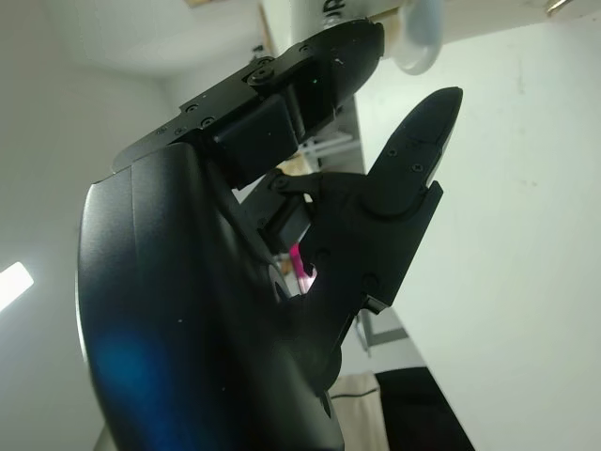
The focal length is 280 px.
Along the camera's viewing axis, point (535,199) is 21.6cm out.
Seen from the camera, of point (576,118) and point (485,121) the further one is point (485,121).
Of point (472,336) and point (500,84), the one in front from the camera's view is point (500,84).
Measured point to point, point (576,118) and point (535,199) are 6.7cm apart.
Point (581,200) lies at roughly 17.9cm from the camera.
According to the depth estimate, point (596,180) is 16.7cm from the camera.
